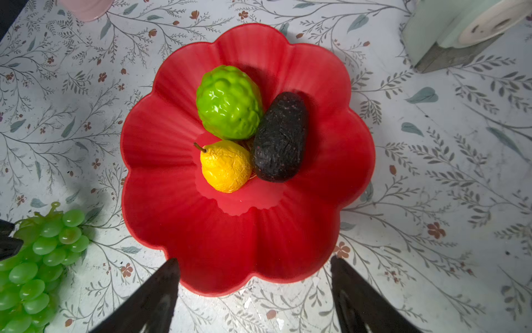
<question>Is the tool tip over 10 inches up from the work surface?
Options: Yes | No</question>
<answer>No</answer>
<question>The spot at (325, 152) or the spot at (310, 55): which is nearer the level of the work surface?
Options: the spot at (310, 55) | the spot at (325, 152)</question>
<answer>the spot at (325, 152)</answer>
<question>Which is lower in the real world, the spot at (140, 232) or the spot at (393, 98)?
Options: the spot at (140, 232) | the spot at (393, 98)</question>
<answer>the spot at (393, 98)</answer>
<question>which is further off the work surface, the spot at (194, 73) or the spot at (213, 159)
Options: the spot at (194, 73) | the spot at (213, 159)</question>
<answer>the spot at (213, 159)</answer>
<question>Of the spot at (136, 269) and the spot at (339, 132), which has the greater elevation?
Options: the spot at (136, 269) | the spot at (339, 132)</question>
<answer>the spot at (339, 132)</answer>
